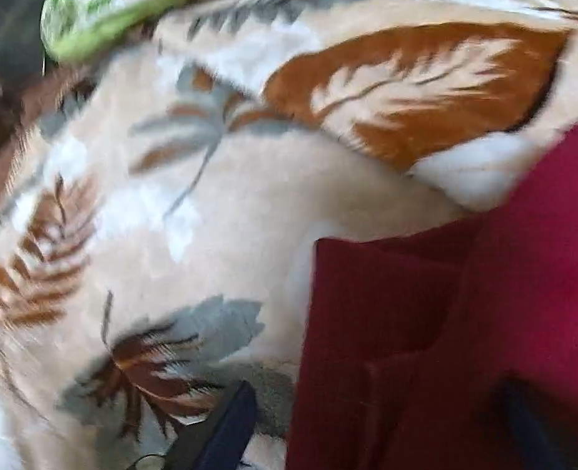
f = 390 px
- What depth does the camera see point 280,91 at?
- around 21.2 centimetres
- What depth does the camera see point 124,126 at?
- around 30.2 centimetres
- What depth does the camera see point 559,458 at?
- around 5.7 centimetres
